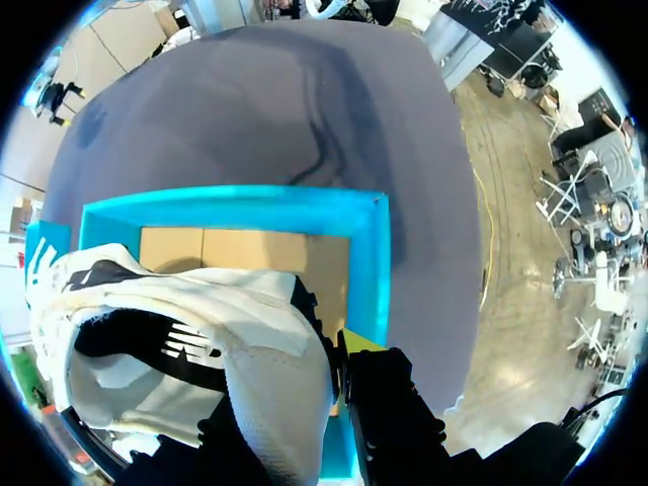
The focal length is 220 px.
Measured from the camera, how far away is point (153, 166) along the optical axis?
0.294 metres

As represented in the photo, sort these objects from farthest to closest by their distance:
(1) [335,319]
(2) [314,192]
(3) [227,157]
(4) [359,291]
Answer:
(3) [227,157] → (1) [335,319] → (4) [359,291] → (2) [314,192]

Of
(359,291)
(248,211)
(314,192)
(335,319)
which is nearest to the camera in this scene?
(314,192)

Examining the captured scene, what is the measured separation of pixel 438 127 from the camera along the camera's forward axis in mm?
316

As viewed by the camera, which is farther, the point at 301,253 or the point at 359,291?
the point at 301,253

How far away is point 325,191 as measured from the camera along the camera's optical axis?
150 mm

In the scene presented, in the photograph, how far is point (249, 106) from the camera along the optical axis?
308 millimetres

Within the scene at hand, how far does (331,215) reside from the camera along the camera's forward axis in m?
0.190

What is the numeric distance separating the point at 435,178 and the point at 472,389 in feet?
5.304

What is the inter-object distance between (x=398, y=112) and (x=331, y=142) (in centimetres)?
14.8

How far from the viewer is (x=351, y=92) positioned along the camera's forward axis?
316 mm

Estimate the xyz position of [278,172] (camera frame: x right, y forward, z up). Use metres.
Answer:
(-0.064, 0.297, 0.111)

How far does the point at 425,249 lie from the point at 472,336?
187 millimetres

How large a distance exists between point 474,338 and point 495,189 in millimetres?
1424

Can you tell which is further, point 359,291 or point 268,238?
point 268,238

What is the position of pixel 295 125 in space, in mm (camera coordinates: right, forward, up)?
(-44, 306, 200)

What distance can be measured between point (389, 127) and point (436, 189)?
13.3 centimetres

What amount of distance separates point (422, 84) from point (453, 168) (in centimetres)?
21.9

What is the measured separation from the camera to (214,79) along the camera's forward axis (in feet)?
1.035

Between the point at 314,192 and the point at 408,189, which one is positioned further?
the point at 408,189

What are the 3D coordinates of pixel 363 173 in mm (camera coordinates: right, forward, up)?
(62, 300, 110)

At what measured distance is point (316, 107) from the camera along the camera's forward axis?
0.311 m

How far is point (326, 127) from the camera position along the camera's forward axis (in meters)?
0.306
